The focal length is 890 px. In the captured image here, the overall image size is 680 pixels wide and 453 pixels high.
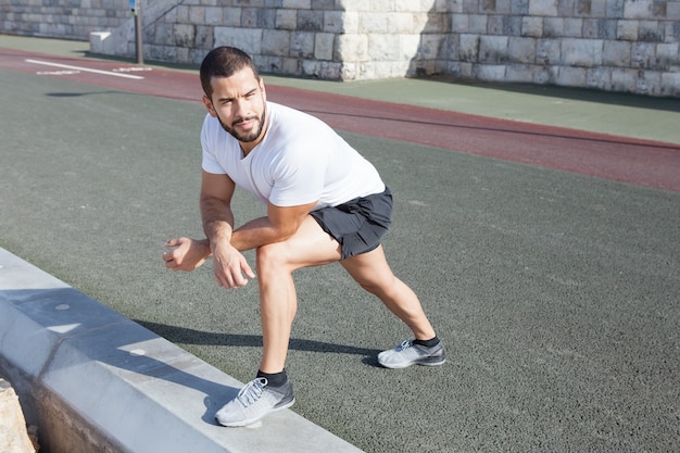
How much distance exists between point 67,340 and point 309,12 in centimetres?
1421

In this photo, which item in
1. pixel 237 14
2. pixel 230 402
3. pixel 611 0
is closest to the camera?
pixel 230 402

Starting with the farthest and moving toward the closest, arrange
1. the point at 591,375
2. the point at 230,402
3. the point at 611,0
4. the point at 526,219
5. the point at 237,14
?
the point at 237,14 > the point at 611,0 > the point at 526,219 > the point at 591,375 > the point at 230,402

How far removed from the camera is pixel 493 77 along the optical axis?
1688cm

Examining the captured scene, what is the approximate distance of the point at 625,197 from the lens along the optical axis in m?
7.64

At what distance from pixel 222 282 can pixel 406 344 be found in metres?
1.05

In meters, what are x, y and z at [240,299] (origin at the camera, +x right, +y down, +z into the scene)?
(-0.55, 0.40, 4.93)

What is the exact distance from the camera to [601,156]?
31.7 feet

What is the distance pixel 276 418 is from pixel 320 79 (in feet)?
47.0

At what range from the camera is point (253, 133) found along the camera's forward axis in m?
3.32

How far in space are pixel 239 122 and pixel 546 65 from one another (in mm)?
13860

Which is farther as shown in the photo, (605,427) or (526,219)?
(526,219)

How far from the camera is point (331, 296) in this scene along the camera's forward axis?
497cm

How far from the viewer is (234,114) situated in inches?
130

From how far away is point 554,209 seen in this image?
7.14m

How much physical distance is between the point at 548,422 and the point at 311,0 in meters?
14.7

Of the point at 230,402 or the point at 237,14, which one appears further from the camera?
the point at 237,14

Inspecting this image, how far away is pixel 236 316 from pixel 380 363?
0.99m

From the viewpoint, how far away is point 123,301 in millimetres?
4836

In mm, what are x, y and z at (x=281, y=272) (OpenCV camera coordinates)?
(-220, 173, 3354)

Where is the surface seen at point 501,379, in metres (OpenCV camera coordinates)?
(0.70, 0.67, 3.87)

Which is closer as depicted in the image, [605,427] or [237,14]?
[605,427]

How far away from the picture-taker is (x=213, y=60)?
10.8ft
